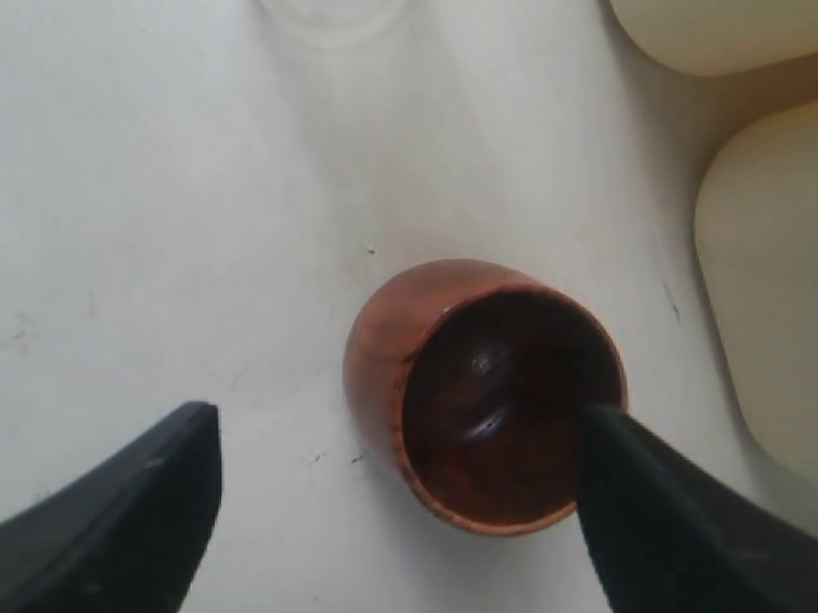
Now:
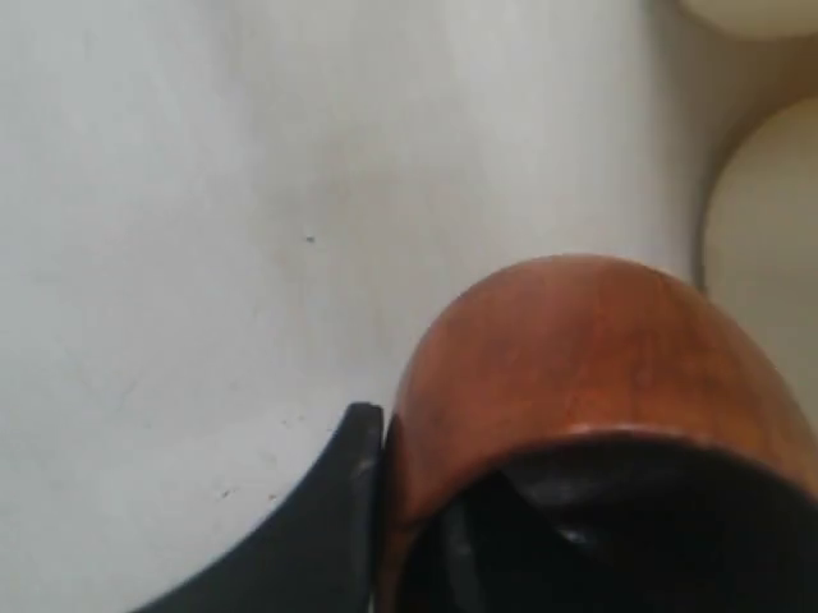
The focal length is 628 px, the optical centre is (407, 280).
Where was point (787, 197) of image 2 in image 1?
[753, 190]
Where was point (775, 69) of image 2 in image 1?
[744, 89]
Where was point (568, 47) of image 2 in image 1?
[564, 88]
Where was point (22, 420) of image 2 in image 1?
[164, 401]
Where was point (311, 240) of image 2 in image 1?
[372, 252]
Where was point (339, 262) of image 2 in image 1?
[394, 268]
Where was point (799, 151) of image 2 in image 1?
[760, 153]
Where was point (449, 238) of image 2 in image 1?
[480, 245]
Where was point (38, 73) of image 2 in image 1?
[172, 142]
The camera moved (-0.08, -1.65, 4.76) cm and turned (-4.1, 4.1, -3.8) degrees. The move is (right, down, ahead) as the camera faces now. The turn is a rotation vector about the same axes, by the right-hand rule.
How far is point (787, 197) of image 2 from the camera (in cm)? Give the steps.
In image 1: (753, 190)
Lens distortion: small
Without the rotation = (753, 190) rotated by (4.1, -4.1, 3.8) degrees = (707, 169)
Shift in x = 707 − 787 = -80 px
Pixels from centre = 707 − 407 = 300 px
Depth = (focal length × move right − pixels from centre × move ahead) / shift = (628 × (-0.08) − 300 × 4.76) / (-80) = (-50.24 − 1428) / (-80) = -1478.24 / (-80) = 18.5 cm
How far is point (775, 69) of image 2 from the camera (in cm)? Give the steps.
In image 1: (744, 89)
Lens distortion: small
Without the rotation = (744, 89) rotated by (4.1, -4.1, 3.8) degrees = (708, 68)
Shift in x = 708 − 775 = -67 px
Pixels from centre = 708 − 407 = 301 px
Depth = (focal length × move right − pixels from centre × move ahead) / shift = (628 × (-0.08) − 301 × 4.76) / (-67) = (-50.24 − 1432.76) / (-67) = -1483 / (-67) = 22.1 cm
